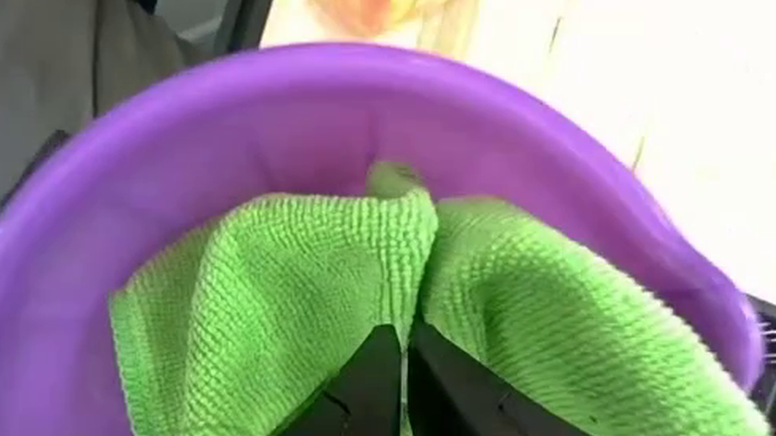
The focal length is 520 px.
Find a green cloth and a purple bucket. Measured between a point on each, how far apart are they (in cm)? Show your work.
Green cloth: pixel (246, 311), depth ≈ 11.6 cm
Purple bucket: pixel (275, 121), depth ≈ 11.7 cm
Gap in the image plane ≈ 4.3 cm
Depth gap = 11.7 - 11.6 = 0.1 cm
Total distance = sqrt(gap in the image plane^2 + depth gap^2) = sqrt(4.3^2 + 0.1^2) = 4.3 cm
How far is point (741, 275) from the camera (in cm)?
23.9
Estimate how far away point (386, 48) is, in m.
0.107
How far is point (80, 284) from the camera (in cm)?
12.5
